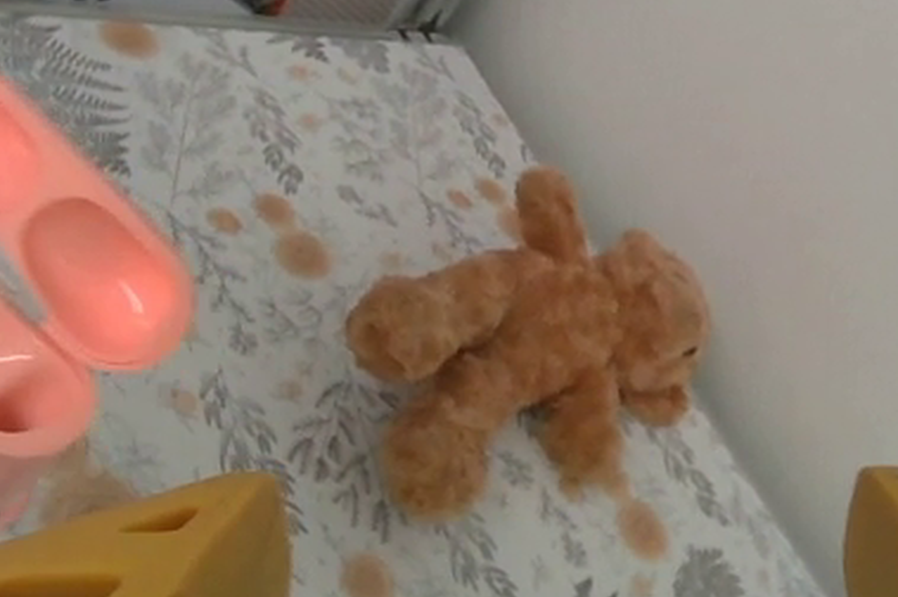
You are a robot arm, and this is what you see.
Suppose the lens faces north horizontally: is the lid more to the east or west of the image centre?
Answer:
West.
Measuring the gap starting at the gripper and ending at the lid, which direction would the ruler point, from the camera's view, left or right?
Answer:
Left.
